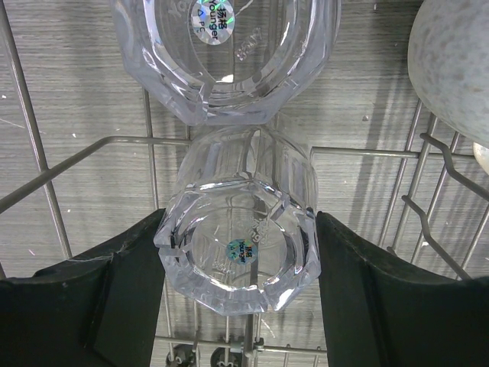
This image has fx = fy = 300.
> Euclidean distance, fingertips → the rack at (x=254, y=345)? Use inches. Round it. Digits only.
9
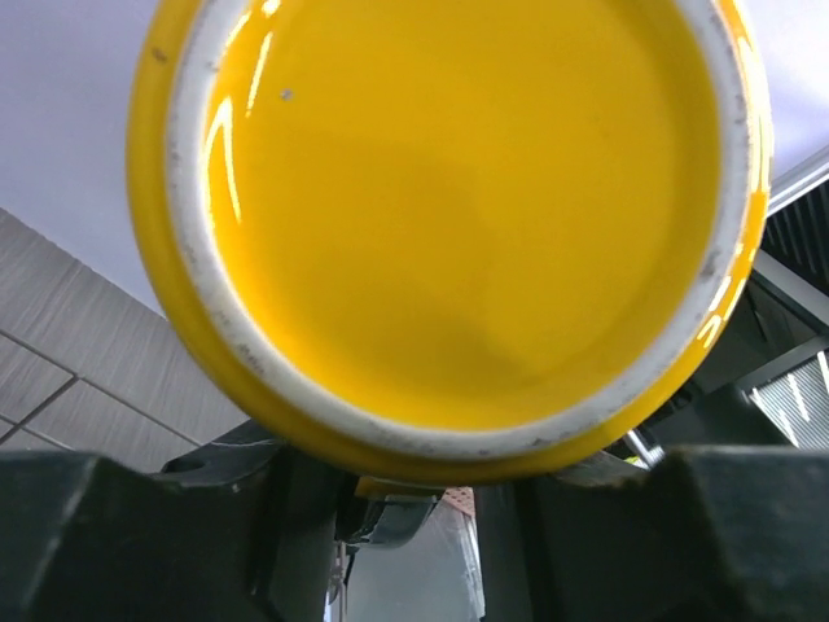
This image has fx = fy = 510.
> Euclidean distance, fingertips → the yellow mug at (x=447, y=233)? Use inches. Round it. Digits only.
3
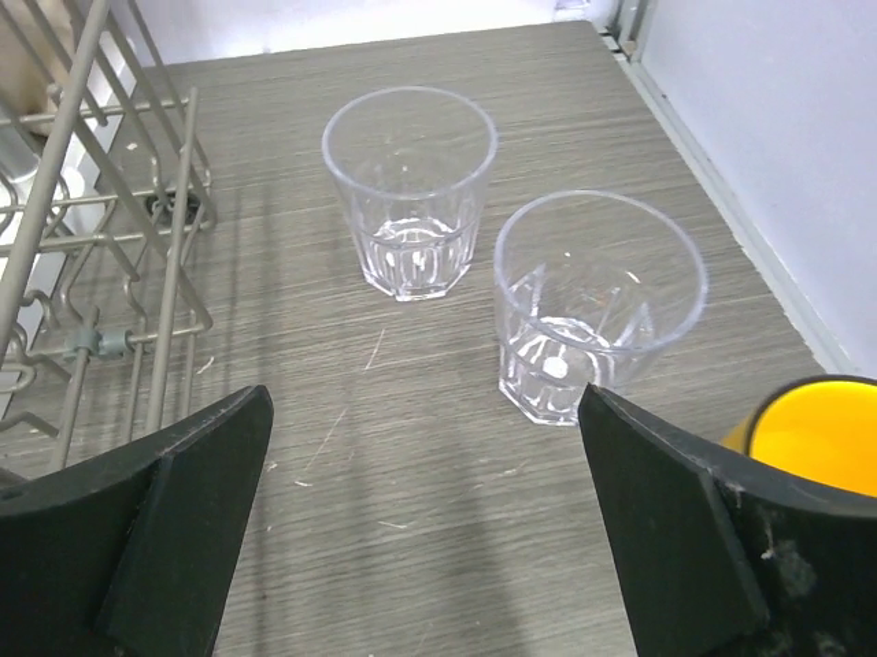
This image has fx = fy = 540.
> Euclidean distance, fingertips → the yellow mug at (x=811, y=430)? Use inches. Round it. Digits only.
6
